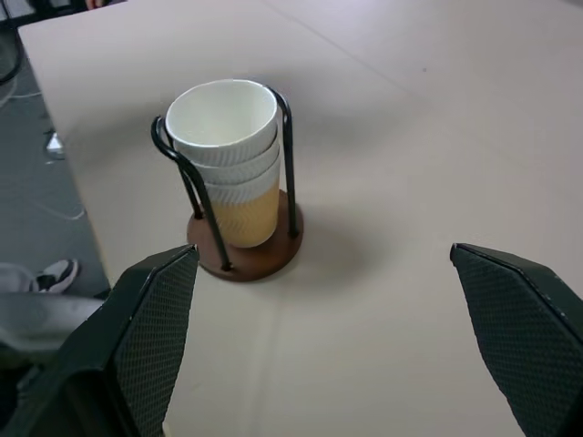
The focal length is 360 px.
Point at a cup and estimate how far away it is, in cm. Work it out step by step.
Location: (221, 123)
Edges: (166, 122), (276, 122)
Size in the image = 276 - 166 = 110 px
Actual size: about 6.8 cm
Depth = focal length * actual size / size in the image = 360 * 6.8 / 110 = 22.3 cm
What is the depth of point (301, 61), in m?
0.492
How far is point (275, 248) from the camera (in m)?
0.300
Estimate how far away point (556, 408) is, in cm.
6.4
